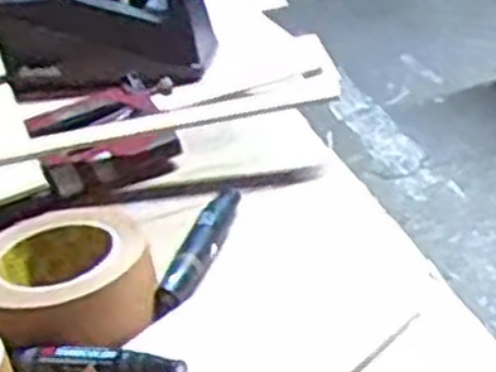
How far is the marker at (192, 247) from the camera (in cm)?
69.0
